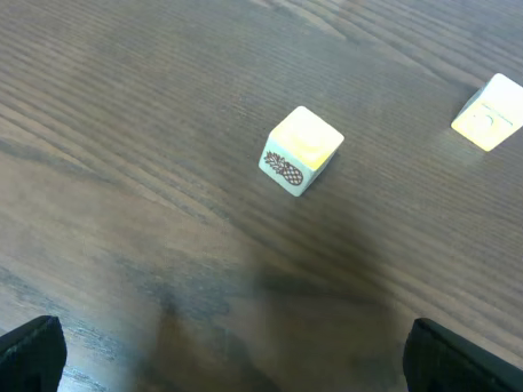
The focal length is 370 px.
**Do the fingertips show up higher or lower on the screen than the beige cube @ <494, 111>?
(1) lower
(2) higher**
(1)

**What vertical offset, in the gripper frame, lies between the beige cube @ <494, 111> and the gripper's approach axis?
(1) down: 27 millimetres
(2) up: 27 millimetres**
(2)

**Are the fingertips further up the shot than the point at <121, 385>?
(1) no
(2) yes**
(2)

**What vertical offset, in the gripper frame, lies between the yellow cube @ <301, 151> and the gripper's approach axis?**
Up: 16 millimetres

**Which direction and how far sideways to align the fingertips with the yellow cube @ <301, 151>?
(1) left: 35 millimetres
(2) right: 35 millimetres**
(2)

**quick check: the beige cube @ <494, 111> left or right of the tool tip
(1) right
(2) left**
(1)

